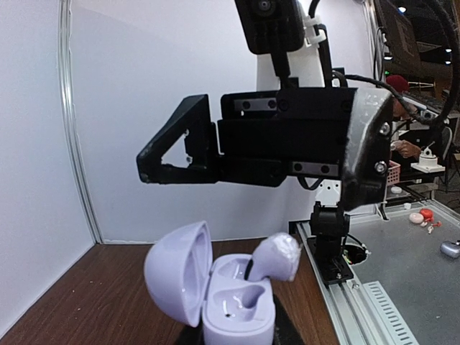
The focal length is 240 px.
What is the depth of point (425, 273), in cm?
39.7
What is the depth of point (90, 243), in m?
0.764
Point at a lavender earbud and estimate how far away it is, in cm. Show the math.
Location: (277, 256)
Opposite edges: (251, 256), (299, 257)
Span in the image = √((299 − 251)² + (257 − 256)²) = 48 px
True span ≈ 1.6 cm
Distance = focal length × true span / span in the image = 240 × 1.6 / 48 = 8.0 cm
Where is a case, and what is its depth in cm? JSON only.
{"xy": [237, 310], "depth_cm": 6.7}
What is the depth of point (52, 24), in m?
0.557
